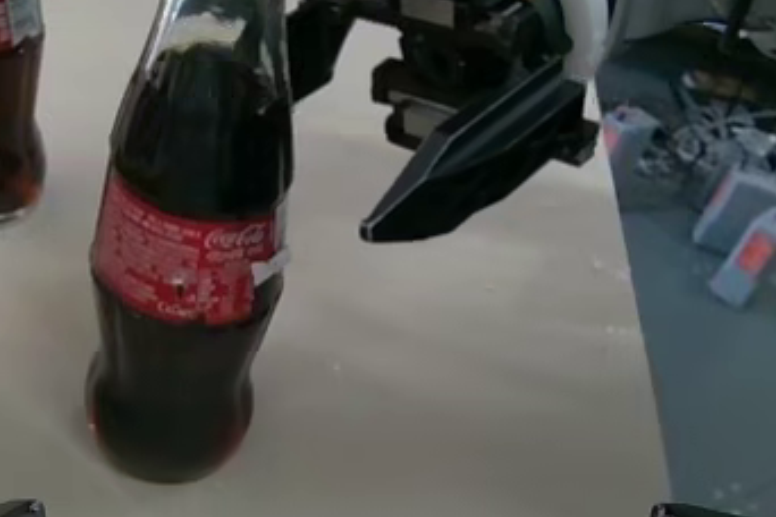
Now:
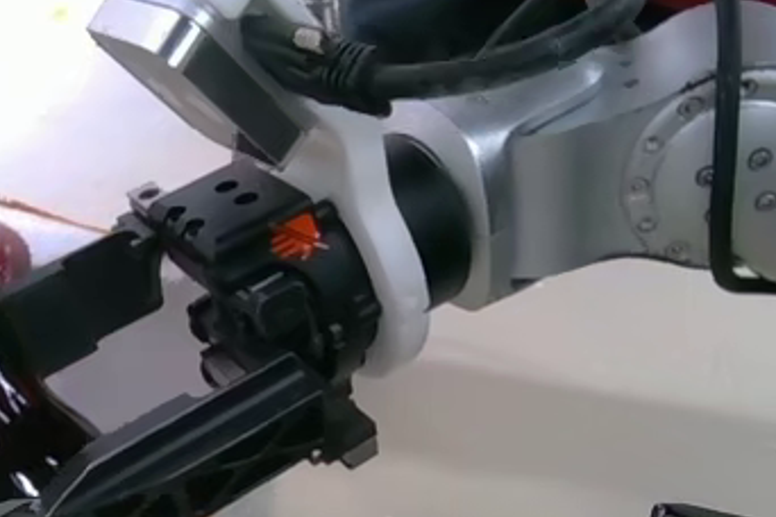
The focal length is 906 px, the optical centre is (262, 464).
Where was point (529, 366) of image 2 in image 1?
hidden
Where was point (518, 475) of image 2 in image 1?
hidden
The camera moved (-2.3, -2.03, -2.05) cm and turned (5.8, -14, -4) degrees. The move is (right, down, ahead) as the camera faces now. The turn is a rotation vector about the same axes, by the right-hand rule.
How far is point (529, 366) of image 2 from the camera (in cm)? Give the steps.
In image 1: hidden, so can't triangulate
Estimated depth ≈ 43.5 cm
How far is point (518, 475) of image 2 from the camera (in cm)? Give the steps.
In image 1: hidden, so can't triangulate
Estimated depth ≈ 37.7 cm
